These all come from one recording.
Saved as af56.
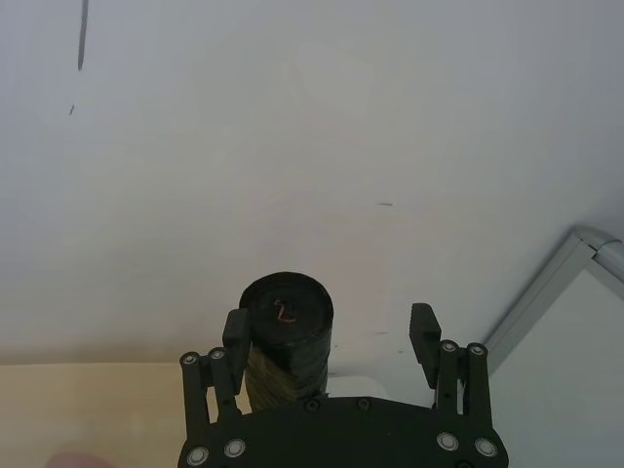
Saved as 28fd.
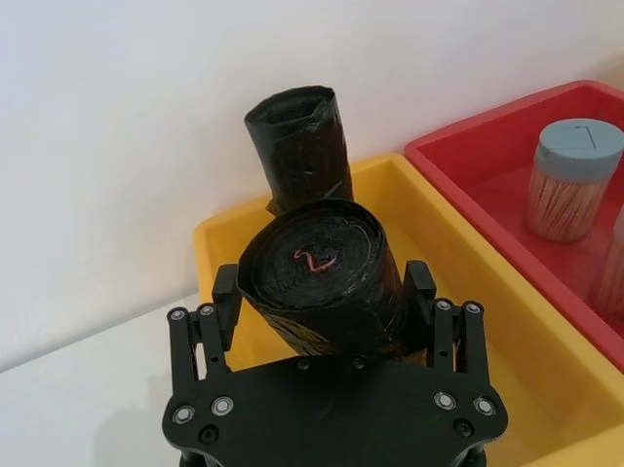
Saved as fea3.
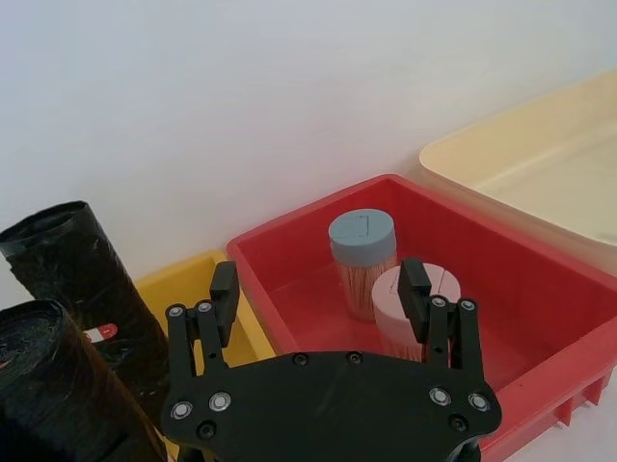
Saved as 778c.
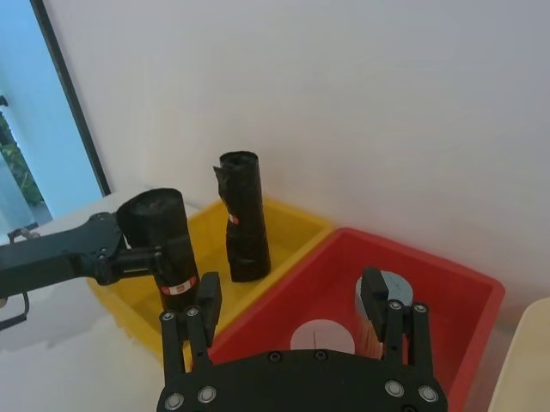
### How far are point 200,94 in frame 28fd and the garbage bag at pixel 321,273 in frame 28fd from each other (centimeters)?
18.0 cm.

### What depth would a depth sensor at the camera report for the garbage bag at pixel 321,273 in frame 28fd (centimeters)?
12.0 cm.

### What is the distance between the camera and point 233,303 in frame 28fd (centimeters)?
15.1 cm.

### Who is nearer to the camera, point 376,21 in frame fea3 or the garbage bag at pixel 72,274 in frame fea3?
The garbage bag at pixel 72,274 in frame fea3.

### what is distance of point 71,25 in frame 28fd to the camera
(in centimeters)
20.2 cm.

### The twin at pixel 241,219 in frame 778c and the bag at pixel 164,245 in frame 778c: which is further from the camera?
The twin.

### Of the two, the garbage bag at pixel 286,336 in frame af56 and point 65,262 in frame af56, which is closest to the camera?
The garbage bag at pixel 286,336 in frame af56.

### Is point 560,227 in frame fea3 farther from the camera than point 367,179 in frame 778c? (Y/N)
N.

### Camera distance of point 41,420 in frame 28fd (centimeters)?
28.4 cm.

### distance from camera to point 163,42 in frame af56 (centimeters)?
19.7 cm.

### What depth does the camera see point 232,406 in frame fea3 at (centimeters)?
10.3 cm.

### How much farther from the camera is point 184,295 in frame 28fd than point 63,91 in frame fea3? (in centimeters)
10.7 cm.

